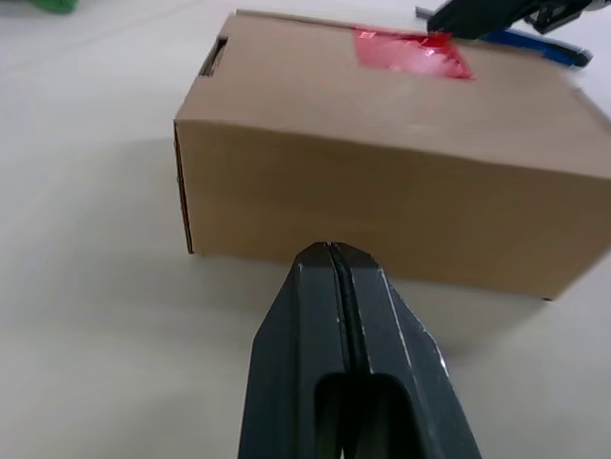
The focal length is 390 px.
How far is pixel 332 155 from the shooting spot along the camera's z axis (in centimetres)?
10.1

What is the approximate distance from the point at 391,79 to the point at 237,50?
55mm

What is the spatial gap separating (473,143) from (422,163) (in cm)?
1.7

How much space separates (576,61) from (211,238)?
37.8 cm

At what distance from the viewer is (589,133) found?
0.122 meters

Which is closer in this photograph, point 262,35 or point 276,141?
point 276,141

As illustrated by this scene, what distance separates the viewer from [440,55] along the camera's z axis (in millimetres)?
160

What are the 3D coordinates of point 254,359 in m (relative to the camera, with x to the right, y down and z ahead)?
(-0.008, 0.021, 0.063)

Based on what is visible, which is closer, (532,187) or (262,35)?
(532,187)

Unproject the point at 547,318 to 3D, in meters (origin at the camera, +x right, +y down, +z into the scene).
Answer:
(0.090, 0.033, 0.145)

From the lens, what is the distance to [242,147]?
4.00 inches

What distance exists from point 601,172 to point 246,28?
133mm

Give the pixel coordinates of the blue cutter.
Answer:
[541,50]

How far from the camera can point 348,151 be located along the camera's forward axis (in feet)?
0.327

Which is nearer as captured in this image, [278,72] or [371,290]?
[371,290]

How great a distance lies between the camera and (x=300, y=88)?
118 mm

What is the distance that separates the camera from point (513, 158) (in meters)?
0.102

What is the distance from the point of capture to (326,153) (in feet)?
0.331
